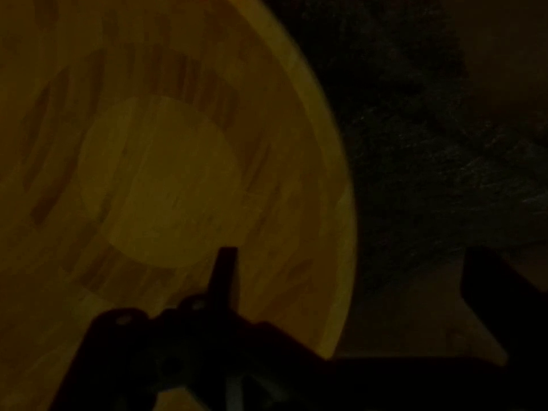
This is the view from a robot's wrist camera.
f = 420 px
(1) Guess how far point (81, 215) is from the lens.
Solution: 337 mm
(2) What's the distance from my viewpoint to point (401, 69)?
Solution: 276 mm
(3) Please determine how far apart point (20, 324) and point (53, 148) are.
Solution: 130 mm
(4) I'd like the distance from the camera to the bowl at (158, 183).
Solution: 330 mm
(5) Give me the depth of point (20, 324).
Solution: 294 mm
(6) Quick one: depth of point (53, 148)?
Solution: 320 mm
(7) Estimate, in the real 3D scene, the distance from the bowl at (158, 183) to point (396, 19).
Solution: 207 mm
